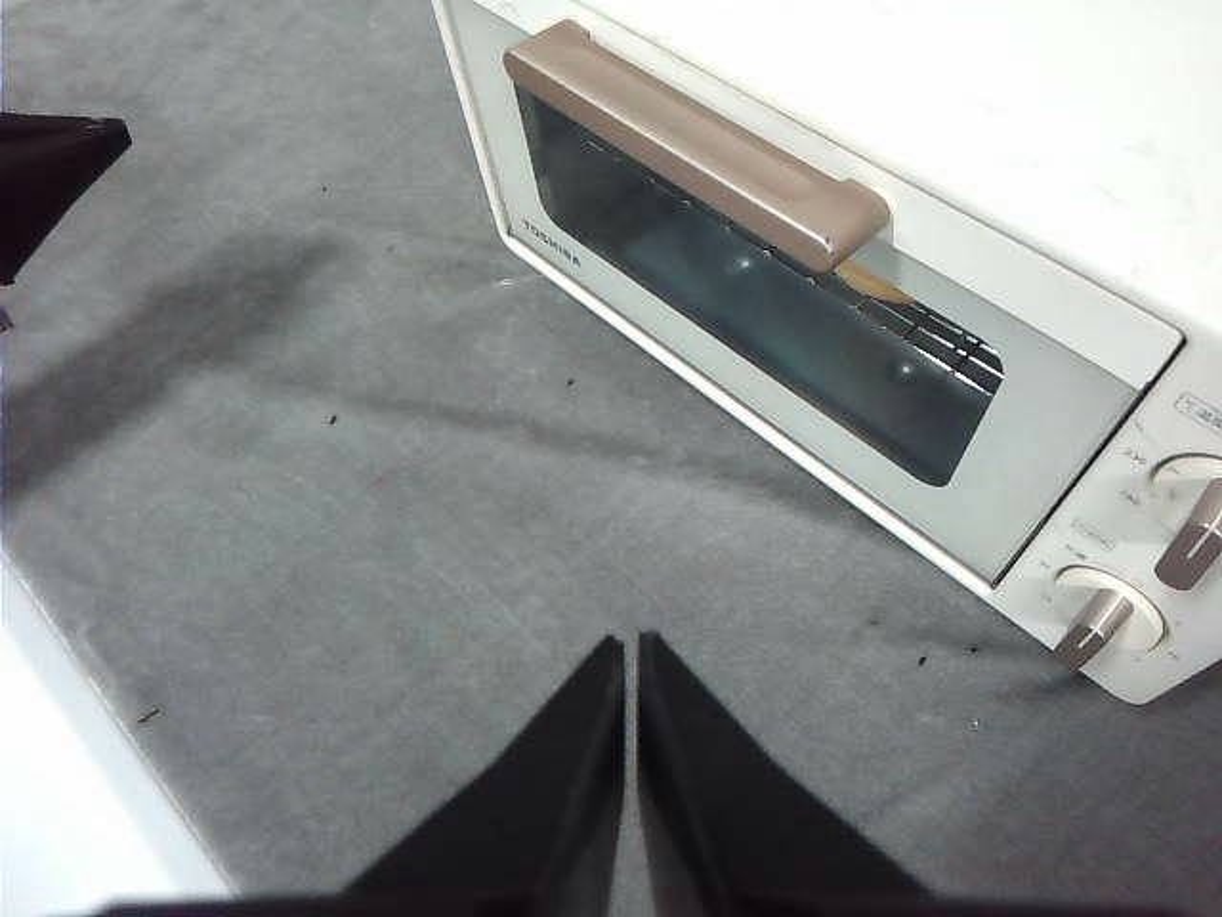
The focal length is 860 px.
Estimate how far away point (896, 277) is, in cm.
26.4
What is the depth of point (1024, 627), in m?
0.341
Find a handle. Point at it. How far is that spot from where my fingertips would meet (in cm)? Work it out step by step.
Where the fingertips would meet: pixel (633, 662), depth ≈ 12.3 cm
Handle: pixel (816, 218), depth ≈ 23.8 cm
Forward = object depth − fingertip depth = 23.8 − 12.3 = 11.5 cm
Right of the fingertips ≈ 5.1 cm
Down from the fingertips ≈ -9.5 cm
Straight-line distance = √(forward² + right² + down²) = √(11.5² + 5.1² + (-9.5)²) = 15.8 cm
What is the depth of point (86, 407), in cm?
46.5
